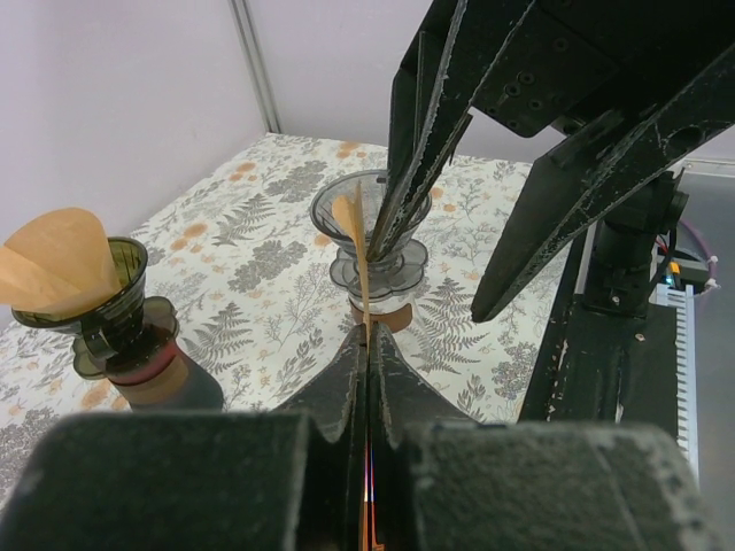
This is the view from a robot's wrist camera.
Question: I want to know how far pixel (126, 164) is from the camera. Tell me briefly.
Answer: The distance between the lens and pixel (126, 164) is 30.6 in.

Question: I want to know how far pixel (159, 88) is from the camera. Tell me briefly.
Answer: The distance between the lens and pixel (159, 88) is 31.5 in.

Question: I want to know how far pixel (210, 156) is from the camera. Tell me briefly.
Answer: The distance between the lens and pixel (210, 156) is 37.1 in.

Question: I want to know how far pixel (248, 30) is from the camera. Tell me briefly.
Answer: The distance between the lens and pixel (248, 30) is 36.8 in.

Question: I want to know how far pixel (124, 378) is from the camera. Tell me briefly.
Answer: The distance between the lens and pixel (124, 378) is 15.2 in.

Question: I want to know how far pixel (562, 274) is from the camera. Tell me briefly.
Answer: The distance between the lens and pixel (562, 274) is 23.2 in.

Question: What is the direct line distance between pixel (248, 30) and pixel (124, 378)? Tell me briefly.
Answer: The Euclidean distance from pixel (248, 30) to pixel (124, 378) measures 32.1 in.

